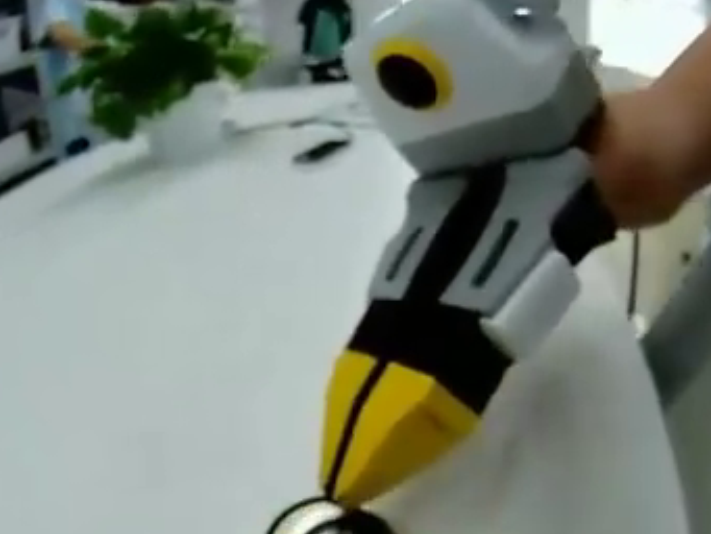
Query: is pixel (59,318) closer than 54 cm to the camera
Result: Yes
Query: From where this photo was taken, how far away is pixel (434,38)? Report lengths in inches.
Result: I'd estimate 4.9 in.
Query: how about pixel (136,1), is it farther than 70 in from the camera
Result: Yes
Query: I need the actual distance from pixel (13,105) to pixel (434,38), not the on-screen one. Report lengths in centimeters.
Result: 301.4 cm
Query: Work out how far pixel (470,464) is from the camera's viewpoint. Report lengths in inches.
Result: About 6.7 in.
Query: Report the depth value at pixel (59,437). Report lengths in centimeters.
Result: I'd say 18.9 cm.
